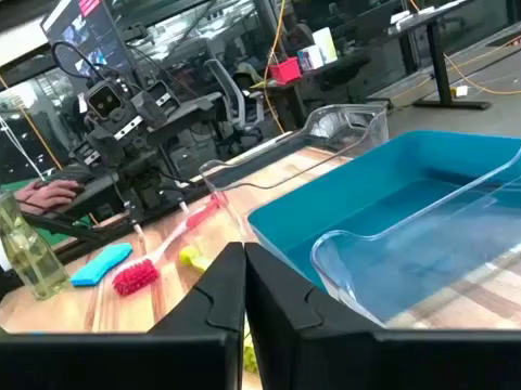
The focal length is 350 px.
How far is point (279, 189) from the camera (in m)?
0.642
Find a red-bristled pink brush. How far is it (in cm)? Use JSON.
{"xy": [138, 272], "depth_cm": 52.1}
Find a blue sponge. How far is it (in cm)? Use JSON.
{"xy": [88, 276], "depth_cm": 60.3}
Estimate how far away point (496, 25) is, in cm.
401.9
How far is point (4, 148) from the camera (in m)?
3.501
